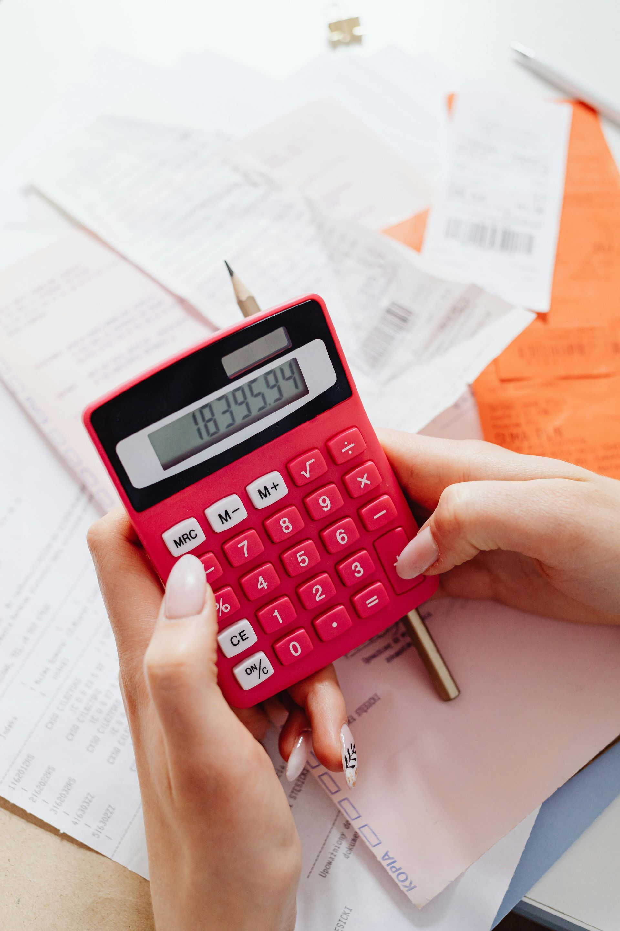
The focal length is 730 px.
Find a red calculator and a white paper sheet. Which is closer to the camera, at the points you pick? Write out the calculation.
Red calculator: pixel (265, 493), depth ≈ 28.6 cm
White paper sheet: pixel (502, 197), depth ≈ 43.5 cm
Depths: 28.6 < 43.5
Answer: red calculator
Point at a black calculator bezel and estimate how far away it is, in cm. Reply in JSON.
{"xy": [200, 385], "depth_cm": 27.5}
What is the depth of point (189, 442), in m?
0.28
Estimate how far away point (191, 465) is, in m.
0.28
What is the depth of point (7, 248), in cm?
41.6
